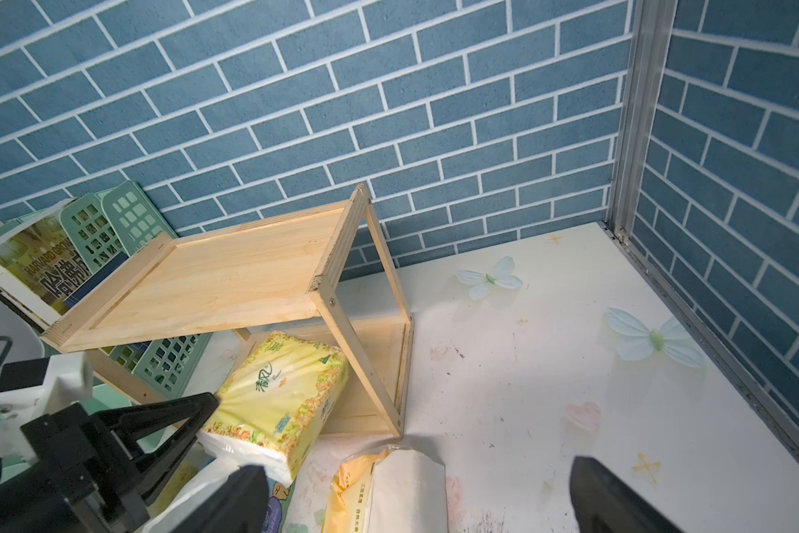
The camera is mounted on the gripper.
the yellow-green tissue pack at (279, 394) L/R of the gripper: left
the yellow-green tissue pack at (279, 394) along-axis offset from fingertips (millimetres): 162
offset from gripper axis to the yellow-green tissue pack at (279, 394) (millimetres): left 125 / down 125
